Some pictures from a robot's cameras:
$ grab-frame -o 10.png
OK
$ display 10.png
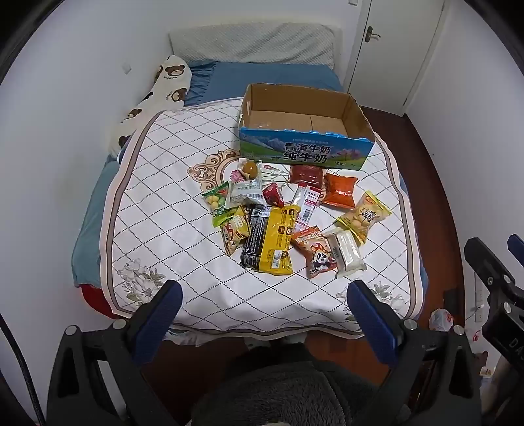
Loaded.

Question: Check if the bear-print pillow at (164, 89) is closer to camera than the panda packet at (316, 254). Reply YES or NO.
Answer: NO

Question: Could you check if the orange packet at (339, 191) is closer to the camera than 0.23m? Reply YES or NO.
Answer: NO

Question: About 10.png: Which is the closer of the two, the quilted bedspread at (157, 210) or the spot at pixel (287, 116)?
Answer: quilted bedspread at (157, 210)

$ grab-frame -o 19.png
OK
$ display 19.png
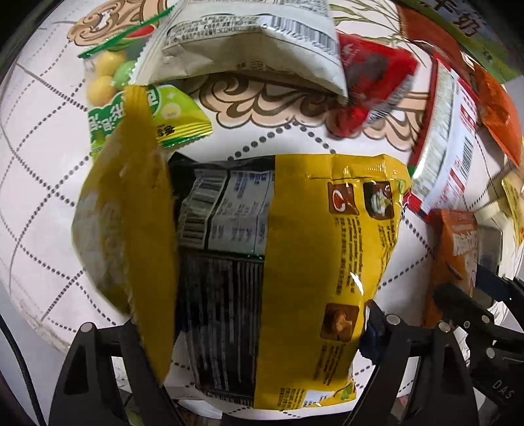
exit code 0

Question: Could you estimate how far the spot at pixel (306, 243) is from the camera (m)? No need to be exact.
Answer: 0.08

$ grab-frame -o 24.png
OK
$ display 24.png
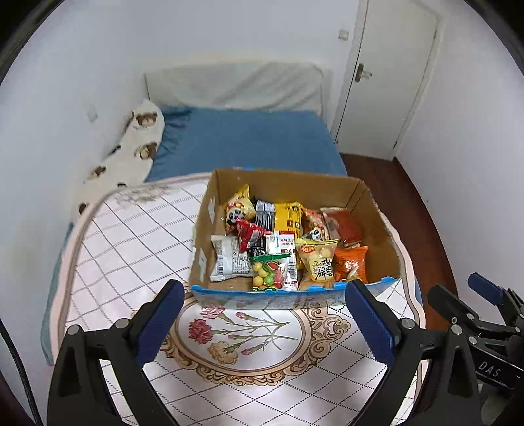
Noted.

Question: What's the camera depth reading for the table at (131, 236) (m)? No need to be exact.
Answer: 0.36

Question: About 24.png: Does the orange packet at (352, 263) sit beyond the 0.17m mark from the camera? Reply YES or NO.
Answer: YES

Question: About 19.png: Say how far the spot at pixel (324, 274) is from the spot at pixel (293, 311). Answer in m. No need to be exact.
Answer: 0.02

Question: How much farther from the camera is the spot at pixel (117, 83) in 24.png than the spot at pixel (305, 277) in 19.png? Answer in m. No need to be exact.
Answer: 0.76

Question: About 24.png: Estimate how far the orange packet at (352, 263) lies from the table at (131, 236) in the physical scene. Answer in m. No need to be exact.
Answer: 0.45

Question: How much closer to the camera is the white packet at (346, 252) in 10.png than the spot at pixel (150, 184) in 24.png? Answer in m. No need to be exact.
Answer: 0.16

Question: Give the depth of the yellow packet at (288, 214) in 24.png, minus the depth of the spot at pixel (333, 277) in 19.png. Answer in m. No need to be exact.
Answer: 0.33

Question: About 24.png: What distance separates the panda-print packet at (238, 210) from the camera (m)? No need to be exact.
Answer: 0.39

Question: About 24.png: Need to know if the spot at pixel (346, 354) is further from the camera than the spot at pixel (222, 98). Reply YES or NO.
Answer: NO

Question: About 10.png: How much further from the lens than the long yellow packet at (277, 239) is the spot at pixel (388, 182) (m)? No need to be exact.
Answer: 0.13

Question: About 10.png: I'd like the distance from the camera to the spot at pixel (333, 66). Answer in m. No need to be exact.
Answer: 1.39

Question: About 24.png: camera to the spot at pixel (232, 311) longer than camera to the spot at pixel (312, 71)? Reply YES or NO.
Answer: NO

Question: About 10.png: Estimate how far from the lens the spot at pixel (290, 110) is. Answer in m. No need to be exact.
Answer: 0.58

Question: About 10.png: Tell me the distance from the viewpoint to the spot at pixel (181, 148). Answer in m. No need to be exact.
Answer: 0.43

